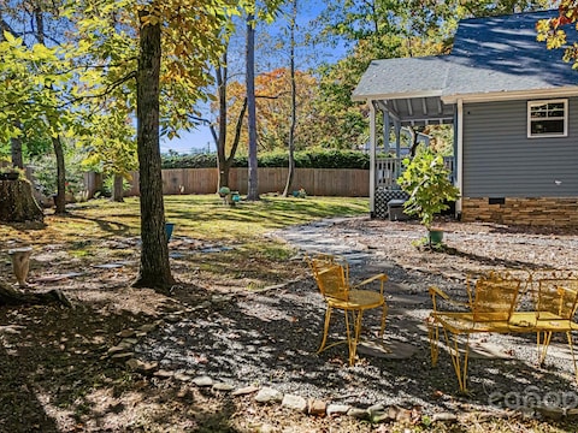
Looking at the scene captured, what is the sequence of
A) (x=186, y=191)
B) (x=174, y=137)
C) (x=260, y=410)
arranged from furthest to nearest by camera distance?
1. (x=186, y=191)
2. (x=174, y=137)
3. (x=260, y=410)

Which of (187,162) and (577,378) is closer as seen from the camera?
(577,378)

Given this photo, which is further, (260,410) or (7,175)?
(7,175)

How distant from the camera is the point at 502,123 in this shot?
38.9 feet

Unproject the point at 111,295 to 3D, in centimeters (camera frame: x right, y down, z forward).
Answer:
(-194, 86, 543)

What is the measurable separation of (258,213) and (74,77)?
964 centimetres

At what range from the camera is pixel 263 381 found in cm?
331

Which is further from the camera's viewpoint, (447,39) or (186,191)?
(186,191)

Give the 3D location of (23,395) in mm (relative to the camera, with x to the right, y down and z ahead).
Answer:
(-1678, 1133, 3174)

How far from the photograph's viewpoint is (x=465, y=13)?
66.0 ft

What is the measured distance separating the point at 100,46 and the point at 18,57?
1165mm

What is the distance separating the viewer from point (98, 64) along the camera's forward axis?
640 centimetres

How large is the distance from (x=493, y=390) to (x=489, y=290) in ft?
2.10

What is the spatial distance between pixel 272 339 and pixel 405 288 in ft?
7.85

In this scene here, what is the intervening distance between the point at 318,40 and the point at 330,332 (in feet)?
72.5

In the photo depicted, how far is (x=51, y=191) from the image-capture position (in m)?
16.7

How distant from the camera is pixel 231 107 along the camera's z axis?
32382 millimetres

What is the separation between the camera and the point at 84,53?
6.22 m

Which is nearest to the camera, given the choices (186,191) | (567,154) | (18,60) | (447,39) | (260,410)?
(260,410)

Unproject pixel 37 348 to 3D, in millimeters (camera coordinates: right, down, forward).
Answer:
(-1956, 1030, 3907)

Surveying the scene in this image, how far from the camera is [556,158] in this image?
11.5 m

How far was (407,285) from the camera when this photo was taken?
606 cm

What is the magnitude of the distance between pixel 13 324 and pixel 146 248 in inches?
62.9
